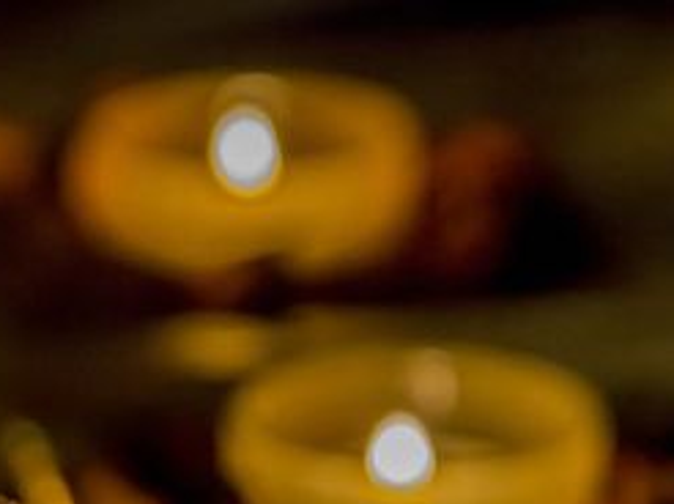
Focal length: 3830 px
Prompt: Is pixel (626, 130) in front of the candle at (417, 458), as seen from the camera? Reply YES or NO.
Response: NO.

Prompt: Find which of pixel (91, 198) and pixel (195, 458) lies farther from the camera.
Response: Pixel (91, 198).

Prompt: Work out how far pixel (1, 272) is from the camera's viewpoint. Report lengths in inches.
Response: 34.3 inches.

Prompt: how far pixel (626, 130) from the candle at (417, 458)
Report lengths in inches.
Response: 9.9 inches.

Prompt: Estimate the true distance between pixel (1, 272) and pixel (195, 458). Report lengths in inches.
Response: 5.0 inches.

